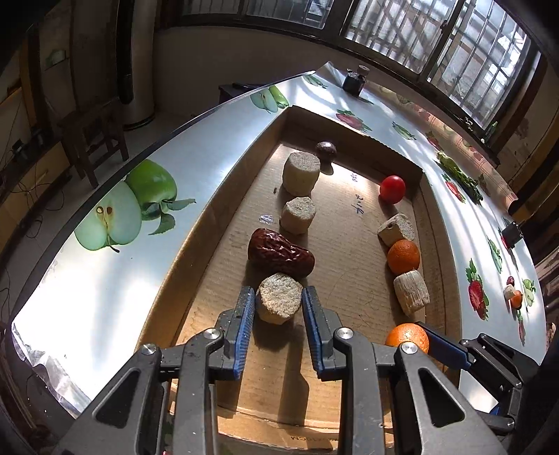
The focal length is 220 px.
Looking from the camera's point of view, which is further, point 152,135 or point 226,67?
point 152,135

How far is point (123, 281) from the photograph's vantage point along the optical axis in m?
0.109

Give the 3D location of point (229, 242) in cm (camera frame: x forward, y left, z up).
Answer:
(15.0, 3.5, -0.4)

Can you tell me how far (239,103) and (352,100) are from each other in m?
0.373

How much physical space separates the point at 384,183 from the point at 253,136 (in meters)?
0.156

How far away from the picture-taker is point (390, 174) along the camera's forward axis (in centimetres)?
25.1

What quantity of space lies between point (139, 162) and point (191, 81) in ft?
5.420

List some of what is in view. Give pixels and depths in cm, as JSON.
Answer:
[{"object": "pale cylindrical chunk", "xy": [278, 303], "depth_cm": 11.5}]

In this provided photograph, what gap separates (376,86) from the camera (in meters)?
0.505

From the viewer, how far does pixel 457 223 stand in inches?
10.30

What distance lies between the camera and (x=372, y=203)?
8.35 inches

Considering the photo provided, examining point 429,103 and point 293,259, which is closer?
point 293,259

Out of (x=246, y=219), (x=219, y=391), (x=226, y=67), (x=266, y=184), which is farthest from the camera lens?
(x=226, y=67)

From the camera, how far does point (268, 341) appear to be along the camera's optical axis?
11.9cm

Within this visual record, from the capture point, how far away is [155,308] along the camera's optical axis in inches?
3.24

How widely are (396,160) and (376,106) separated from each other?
38.4 centimetres

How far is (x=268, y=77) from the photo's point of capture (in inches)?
42.81

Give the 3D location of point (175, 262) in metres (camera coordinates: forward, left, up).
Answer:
(0.096, 0.050, -0.013)
